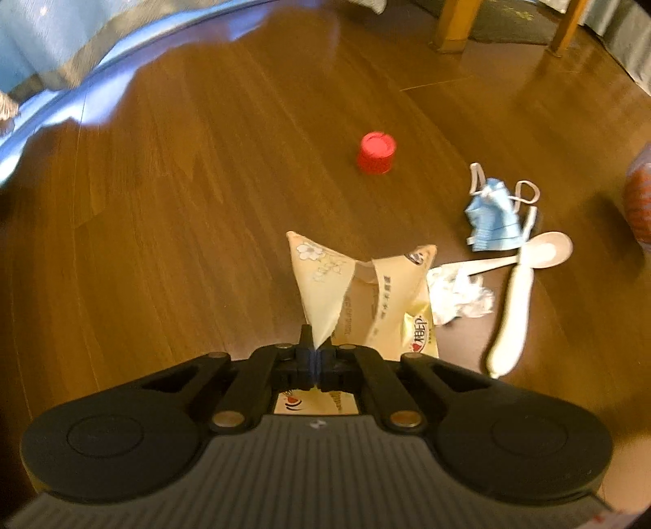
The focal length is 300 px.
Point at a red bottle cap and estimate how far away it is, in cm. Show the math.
Pixel: (374, 158)
Opposite edges: (360, 149), (393, 157)
Size in the image = √((393 − 360)² + (157 − 149)²) = 34 px
Real size ≈ 3.1 cm
Depth = focal length × real size / size in the image = 300 × 3.1 / 34 = 27.4 cm
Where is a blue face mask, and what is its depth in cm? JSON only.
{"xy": [491, 212], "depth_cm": 23.0}
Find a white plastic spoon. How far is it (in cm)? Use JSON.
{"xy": [552, 248], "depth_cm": 23.6}
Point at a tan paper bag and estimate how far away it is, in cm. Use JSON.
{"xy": [389, 307], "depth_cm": 13.9}
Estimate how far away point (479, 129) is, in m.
0.31
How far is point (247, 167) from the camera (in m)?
0.29
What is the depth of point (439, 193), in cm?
27.6
